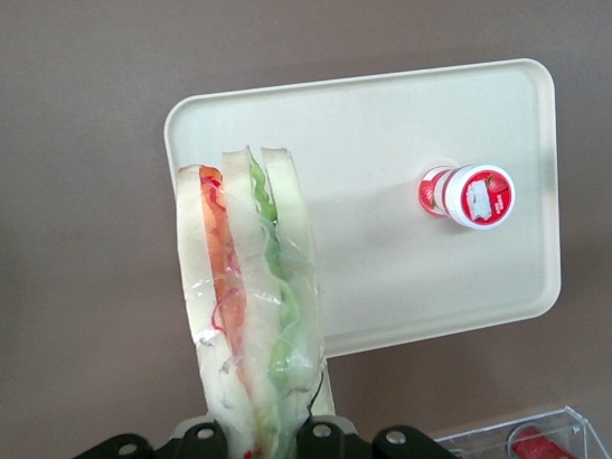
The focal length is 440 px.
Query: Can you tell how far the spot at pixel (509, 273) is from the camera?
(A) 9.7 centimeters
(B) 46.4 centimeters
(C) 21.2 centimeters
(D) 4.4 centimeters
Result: B
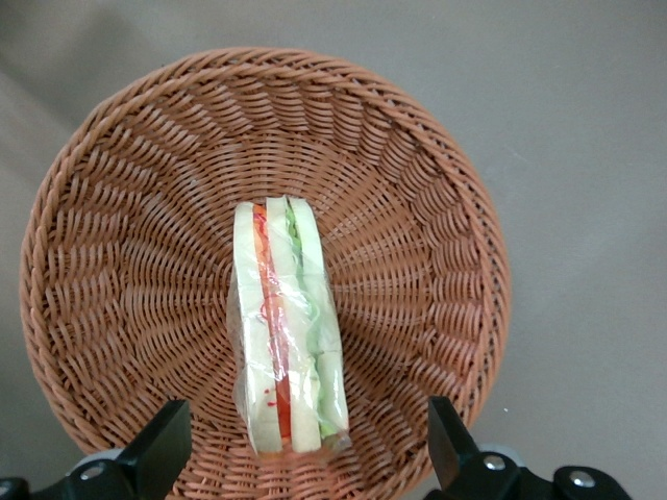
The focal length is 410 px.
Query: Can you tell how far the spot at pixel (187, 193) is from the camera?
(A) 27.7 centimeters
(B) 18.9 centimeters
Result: A
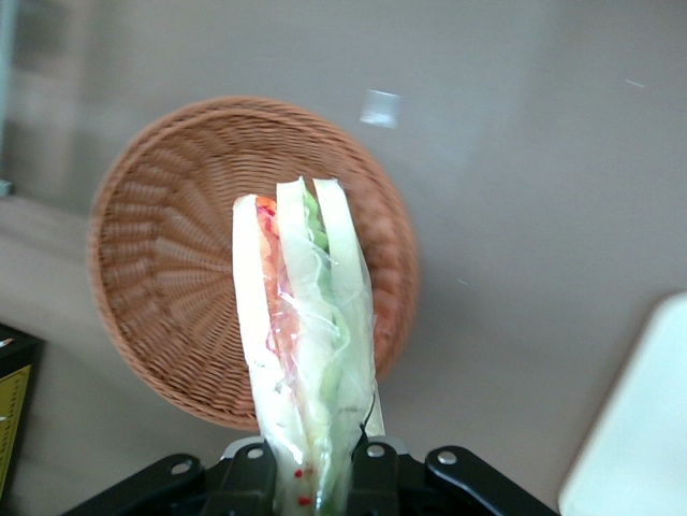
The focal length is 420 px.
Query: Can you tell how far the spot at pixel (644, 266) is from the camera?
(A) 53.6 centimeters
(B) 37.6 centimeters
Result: B
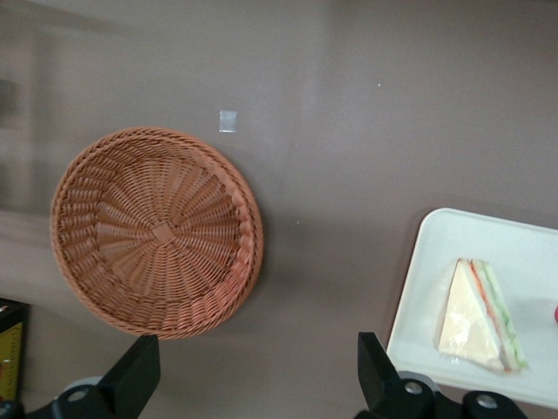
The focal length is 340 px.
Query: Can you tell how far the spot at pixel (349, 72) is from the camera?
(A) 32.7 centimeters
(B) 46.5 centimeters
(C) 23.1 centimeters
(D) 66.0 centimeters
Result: B
